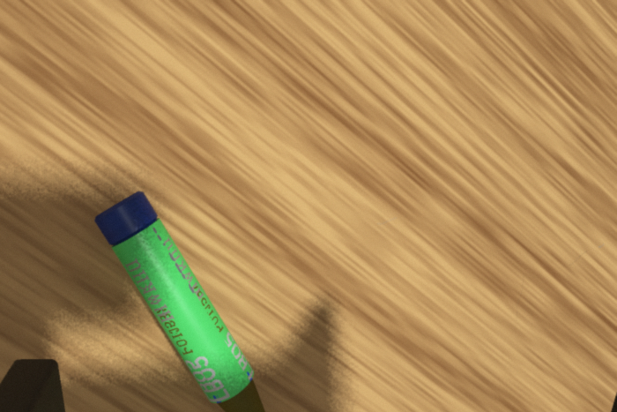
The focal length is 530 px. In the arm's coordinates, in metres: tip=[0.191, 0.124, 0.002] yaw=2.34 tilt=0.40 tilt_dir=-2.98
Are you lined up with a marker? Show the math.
Marker: pixel (182, 307)
Going straight down, the gripper lands at: (219, 292)
Offset right in the picture ≈ -0.015 m
Offset up in the picture ≈ -0.001 m
Picture right, in the arm's axes = (cos(yaw), sin(yaw)) = (cos(2.34), sin(2.34)) = (-0.696, 0.718)
Picture up, in the arm's axes = (-sin(yaw), cos(yaw)) = (-0.718, -0.696)
Move = offset right × picture right + offset up × picture up = -0.015 × (-0.696, 0.718) + (-0.001) × (-0.718, -0.696) = (0.011, -0.010) m
Goal = tip + move = (0.191, 0.124) + (0.011, -0.010) = (0.202, 0.114) m
Length of the move = √(0.011² + (-0.010)²) = 0.015 m
Lined up (within 0.02 m)? 0.015 < 0.02, so yes
